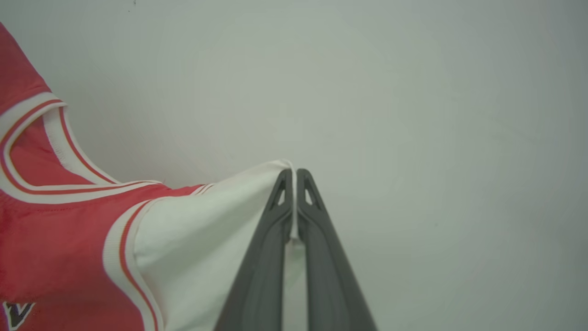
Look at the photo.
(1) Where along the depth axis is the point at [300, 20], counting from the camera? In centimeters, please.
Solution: 32.0 cm
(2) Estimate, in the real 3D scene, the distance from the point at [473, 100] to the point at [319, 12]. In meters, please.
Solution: 0.251 m
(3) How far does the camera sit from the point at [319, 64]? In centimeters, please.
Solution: 33.1 cm
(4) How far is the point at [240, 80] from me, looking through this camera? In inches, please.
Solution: 13.9 in
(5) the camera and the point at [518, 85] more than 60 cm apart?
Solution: No
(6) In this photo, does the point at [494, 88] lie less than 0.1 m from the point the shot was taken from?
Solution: No
